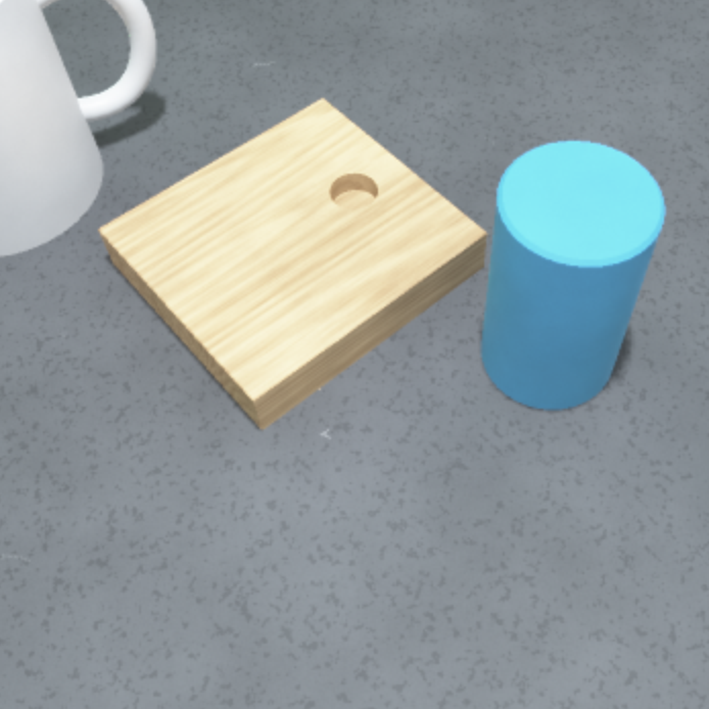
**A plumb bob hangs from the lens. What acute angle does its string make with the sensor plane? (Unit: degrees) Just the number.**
58

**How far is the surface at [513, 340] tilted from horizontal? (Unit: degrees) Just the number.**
90

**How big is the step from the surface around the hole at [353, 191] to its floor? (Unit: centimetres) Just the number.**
1.0

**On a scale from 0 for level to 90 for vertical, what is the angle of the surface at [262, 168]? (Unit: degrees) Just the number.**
0

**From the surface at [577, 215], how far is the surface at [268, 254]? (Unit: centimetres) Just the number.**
12.2

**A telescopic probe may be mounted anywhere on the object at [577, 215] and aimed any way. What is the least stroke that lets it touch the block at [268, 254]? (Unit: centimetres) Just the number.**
2.0

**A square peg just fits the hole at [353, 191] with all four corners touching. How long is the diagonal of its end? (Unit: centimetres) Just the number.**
1.9

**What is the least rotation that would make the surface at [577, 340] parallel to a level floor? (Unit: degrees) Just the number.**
90

